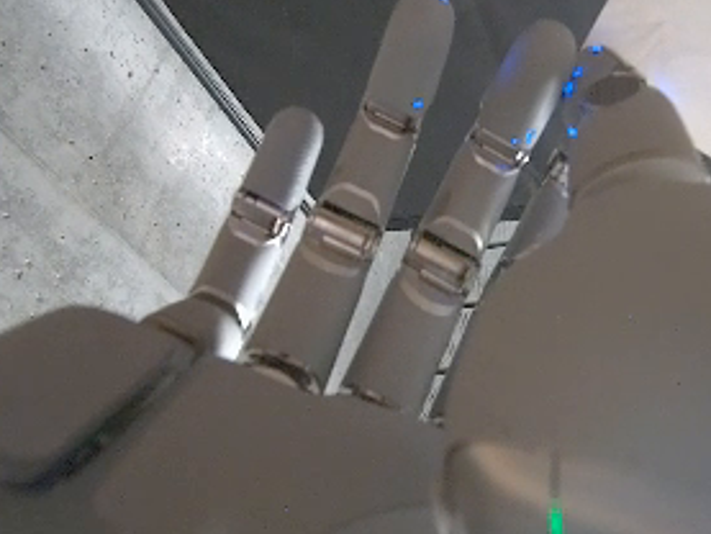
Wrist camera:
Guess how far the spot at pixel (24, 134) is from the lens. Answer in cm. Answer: 69 centimetres
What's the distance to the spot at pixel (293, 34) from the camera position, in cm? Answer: 74 centimetres
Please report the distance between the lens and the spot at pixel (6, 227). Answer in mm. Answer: 664 millimetres
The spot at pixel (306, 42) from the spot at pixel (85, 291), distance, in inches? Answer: 16 inches
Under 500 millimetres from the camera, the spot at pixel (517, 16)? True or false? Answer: false
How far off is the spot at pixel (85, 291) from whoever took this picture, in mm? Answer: 747 millimetres
